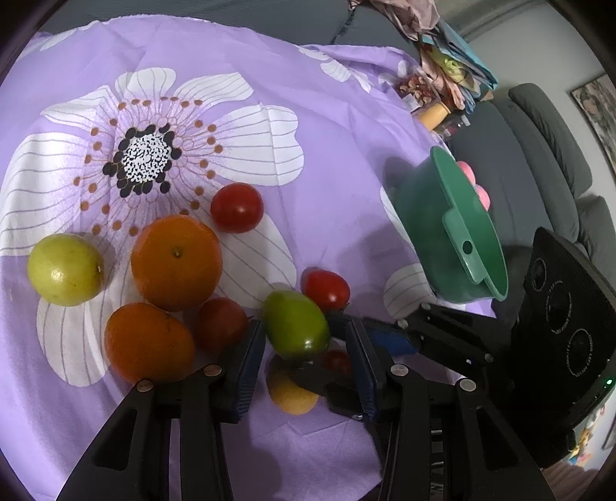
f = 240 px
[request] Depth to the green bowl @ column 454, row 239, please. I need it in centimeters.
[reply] Close to 16.9 cm.
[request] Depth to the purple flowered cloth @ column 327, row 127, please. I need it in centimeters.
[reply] Close to 19.8 cm.
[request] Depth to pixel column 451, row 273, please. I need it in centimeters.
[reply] Close to 19.5 cm.
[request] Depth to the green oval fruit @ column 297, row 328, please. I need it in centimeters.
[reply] Close to 11.3 cm.
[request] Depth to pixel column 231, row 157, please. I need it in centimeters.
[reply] Close to 14.7 cm.
